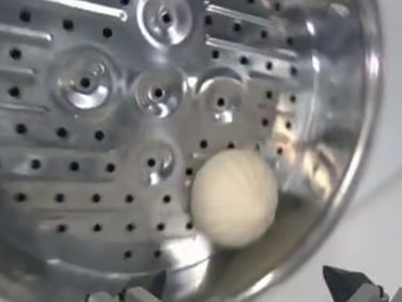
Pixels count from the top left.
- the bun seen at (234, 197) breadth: 6.8 centimetres
